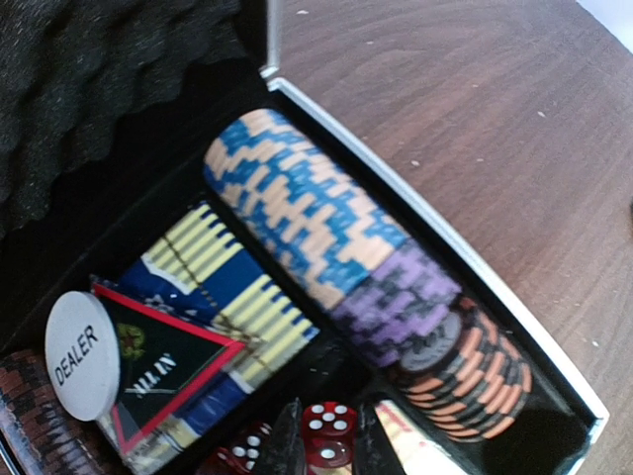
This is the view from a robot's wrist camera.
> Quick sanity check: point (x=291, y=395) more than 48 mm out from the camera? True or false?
True
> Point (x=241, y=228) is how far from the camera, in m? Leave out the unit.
0.12
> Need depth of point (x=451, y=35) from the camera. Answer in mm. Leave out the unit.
189
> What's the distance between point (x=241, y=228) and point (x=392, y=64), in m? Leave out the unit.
0.14
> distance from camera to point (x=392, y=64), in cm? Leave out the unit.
18
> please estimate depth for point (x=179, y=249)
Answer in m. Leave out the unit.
0.11
